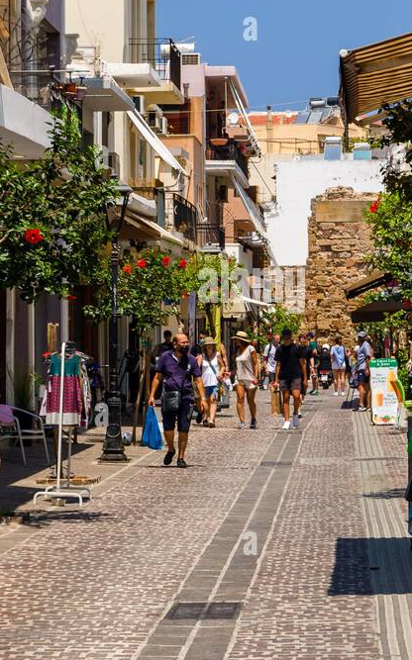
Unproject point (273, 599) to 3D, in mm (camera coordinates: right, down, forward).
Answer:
(451, 1790, 10660)

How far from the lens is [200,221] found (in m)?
59.9

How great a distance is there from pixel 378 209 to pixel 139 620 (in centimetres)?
1976

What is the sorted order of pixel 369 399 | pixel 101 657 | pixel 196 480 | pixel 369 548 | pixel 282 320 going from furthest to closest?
1. pixel 282 320
2. pixel 369 399
3. pixel 196 480
4. pixel 369 548
5. pixel 101 657

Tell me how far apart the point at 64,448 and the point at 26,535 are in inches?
375

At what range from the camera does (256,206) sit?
76726mm

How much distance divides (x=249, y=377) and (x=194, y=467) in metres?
8.45

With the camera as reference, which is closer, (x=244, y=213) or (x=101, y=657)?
(x=101, y=657)

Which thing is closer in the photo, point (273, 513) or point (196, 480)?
point (273, 513)

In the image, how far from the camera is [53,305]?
32288 mm

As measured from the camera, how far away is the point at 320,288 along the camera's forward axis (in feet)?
192

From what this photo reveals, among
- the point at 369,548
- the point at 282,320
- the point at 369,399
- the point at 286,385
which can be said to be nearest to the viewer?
the point at 369,548

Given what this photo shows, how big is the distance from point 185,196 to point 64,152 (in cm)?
3975

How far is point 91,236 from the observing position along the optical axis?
50.1 ft

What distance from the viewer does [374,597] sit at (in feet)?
34.8

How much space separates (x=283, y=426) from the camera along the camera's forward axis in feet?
99.3

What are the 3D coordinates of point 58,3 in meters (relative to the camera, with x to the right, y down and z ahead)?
(-2.82, -6.28, 30.98)

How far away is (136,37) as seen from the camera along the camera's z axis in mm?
45029

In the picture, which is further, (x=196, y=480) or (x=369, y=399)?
(x=369, y=399)

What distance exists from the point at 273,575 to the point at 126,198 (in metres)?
11.3

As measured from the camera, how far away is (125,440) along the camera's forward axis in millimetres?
25355

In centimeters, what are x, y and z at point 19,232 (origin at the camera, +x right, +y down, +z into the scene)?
(-170, -89, 1470)

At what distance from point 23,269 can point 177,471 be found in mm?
6780
